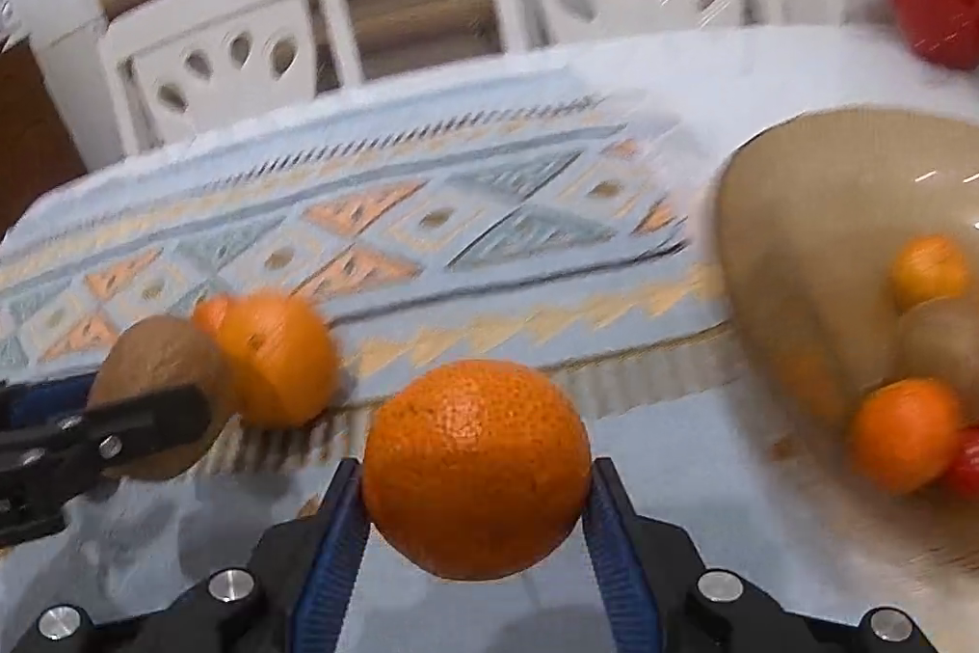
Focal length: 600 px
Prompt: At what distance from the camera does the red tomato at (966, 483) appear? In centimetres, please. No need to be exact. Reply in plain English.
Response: Estimated at 16 centimeters.

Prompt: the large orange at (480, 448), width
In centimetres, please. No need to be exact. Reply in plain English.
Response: About 4 centimeters.

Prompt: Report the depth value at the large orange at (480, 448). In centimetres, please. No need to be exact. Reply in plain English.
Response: 10 centimeters.

